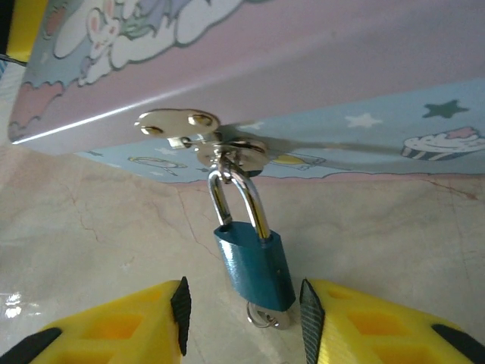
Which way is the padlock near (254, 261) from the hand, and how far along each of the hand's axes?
0.3cm to the right, 1.2cm up, 0.2cm forward

